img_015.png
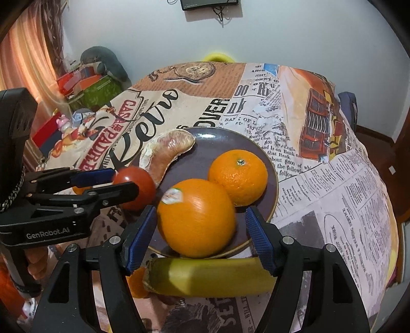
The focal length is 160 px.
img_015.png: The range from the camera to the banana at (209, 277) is 10.0 cm.
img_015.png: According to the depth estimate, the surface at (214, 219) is 11.4 cm from the camera.
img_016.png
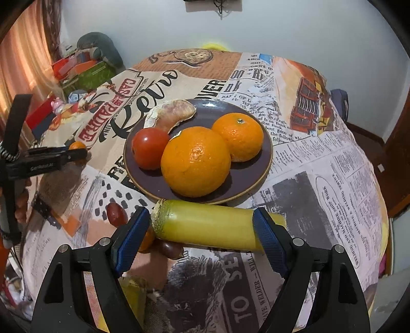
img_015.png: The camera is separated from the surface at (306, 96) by 26.6 cm.
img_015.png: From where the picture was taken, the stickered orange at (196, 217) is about 11.2 cm away.
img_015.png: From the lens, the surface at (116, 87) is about 127.8 cm away.
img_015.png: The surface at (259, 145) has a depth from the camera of 22.6 cm.
